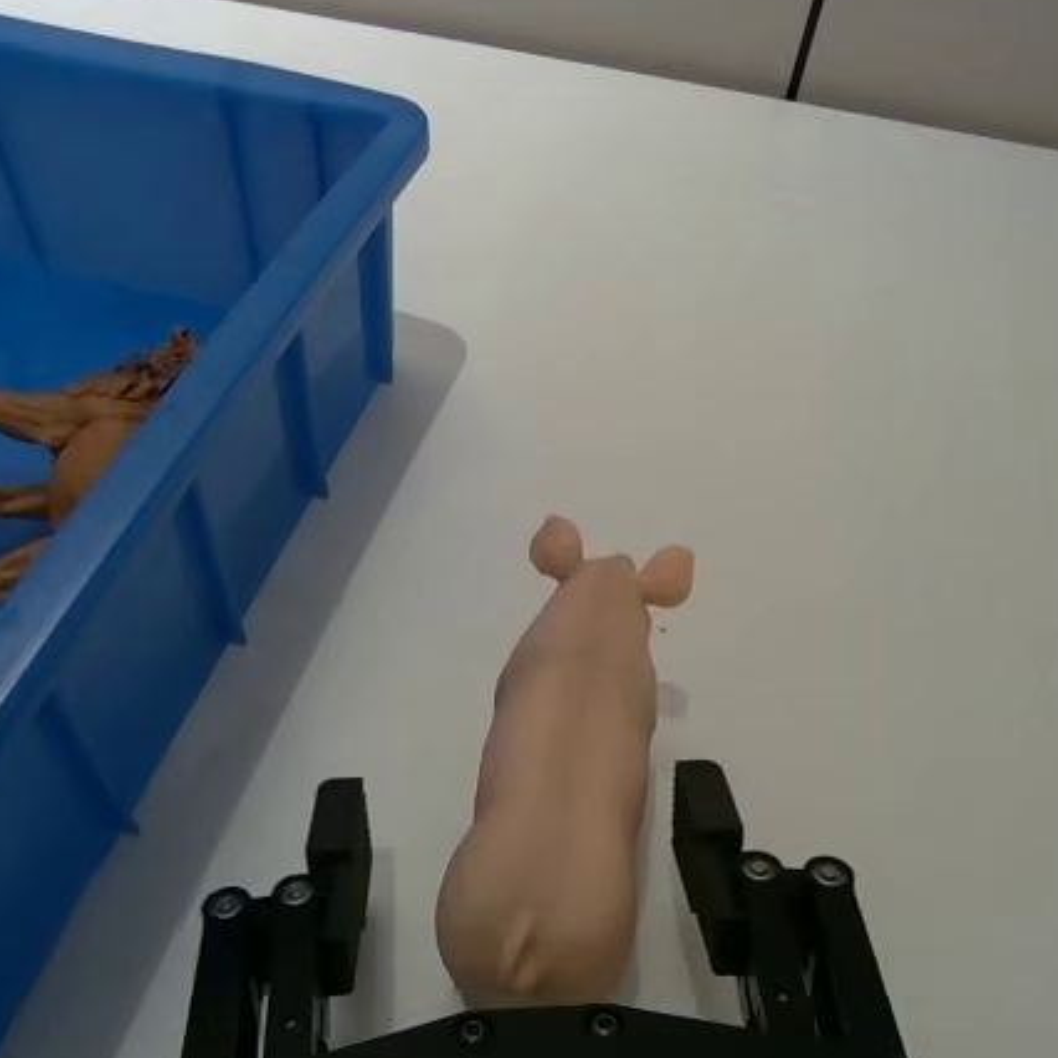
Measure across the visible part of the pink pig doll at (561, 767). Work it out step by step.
True size ~ 2.6 cm
Edge pixels: (483, 755), (647, 782)
Apparent size = sqrt((647 - 483)**2 + (782 - 755)**2) = 166 px
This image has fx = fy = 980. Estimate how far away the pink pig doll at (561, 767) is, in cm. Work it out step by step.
Depth = focal length * true size / apparent size = 980 * 2.6 / 166 = 15.3 cm
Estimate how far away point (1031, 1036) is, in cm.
17.4
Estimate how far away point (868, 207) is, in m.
0.354
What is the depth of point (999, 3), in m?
0.367
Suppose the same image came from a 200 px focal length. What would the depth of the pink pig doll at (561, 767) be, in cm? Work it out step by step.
Depth = focal length * true size / apparent size = 200 * 2.6 / 166 = 3.1 cm
